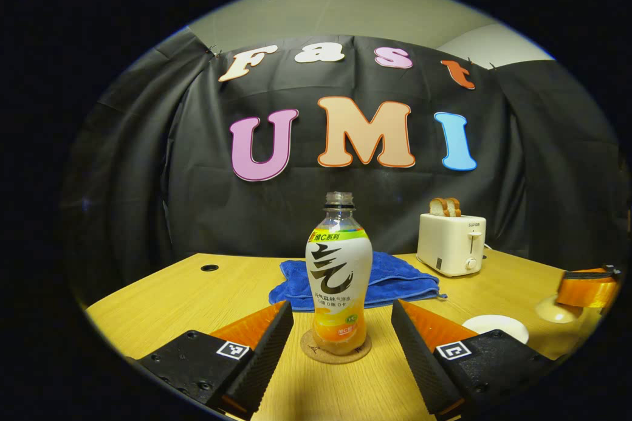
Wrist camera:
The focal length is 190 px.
| estimated width of the bottle at column 337, row 256 (cm) | 5.0 |
| the blue towel at column 400, row 281 ↔ the bottle at column 337, row 256 distance (cm) | 23.5 |
